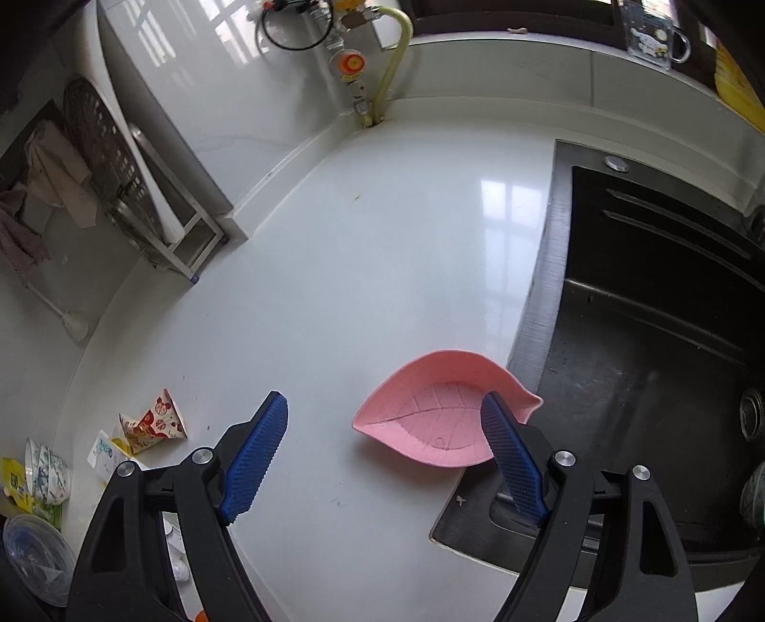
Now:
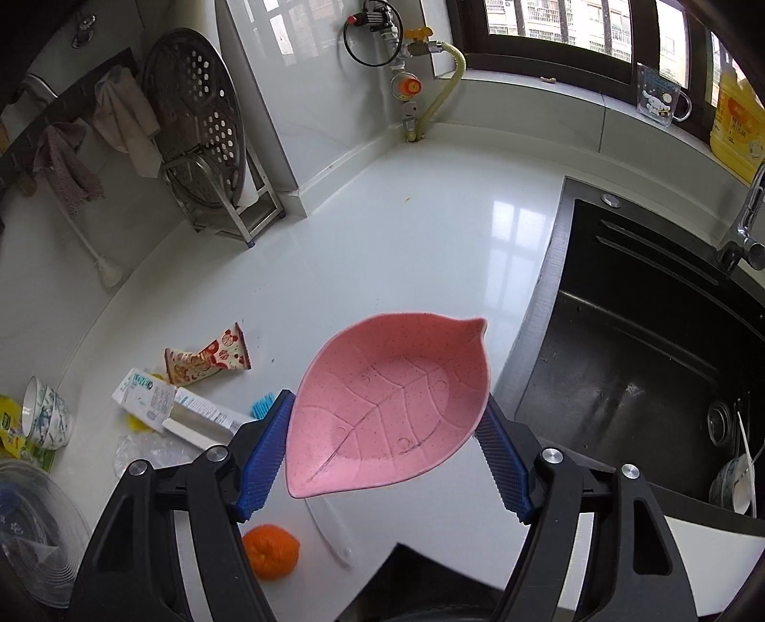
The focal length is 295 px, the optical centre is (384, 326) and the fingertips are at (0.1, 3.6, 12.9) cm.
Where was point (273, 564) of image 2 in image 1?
out of view
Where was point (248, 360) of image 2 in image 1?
[183, 429]
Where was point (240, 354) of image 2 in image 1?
[176, 422]
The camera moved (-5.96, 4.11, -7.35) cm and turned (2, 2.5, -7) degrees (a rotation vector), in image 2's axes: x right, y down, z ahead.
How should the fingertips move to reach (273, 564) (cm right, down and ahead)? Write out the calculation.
In image 1: out of view, so can't triangulate
Estimated depth ≈ 14.2 cm
Right of the camera ≈ -7.6 cm
Down from the camera ≈ 16.3 cm
Offset = (right, down, depth) - fingertips = (-7.6, 16.3, 14.2) - (0.1, 3.6, 12.9) = (-7.7, 12.7, 1.3) cm
Would the fingertips close on that exact spot? no
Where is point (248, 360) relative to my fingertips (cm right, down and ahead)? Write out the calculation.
In image 1: (183, 429)
Lens distortion: too large to triangulate
Estimated depth ≈ 26.3 cm
Right of the camera ≈ -13.2 cm
Down from the camera ≈ 3.3 cm
Offset = (right, down, depth) - fingertips = (-13.2, 3.3, 26.3) - (0.1, 3.6, 12.9) = (-13.3, -0.3, 13.4) cm
Would the fingertips close on that exact spot? no
